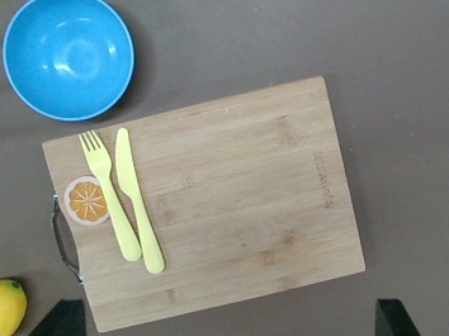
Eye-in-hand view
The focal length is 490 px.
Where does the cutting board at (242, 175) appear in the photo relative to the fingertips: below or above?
above
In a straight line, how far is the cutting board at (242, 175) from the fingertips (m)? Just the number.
0.401
